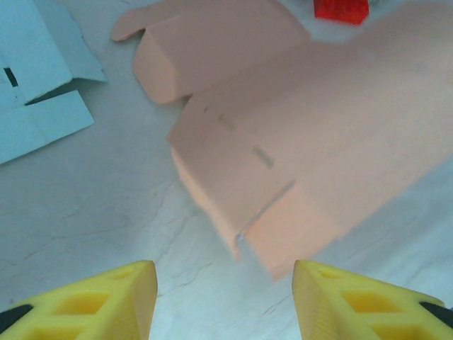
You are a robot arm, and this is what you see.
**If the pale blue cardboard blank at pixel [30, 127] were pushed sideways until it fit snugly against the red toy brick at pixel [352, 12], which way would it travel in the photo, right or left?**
Right

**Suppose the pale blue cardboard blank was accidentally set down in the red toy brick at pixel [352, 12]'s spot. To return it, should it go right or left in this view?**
Left

